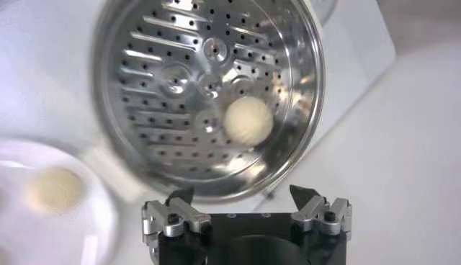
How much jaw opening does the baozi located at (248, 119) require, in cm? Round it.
About 7 cm
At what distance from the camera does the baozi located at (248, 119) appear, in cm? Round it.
About 32 cm
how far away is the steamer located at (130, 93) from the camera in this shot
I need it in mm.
About 308 mm
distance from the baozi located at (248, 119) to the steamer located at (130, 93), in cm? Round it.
About 16 cm
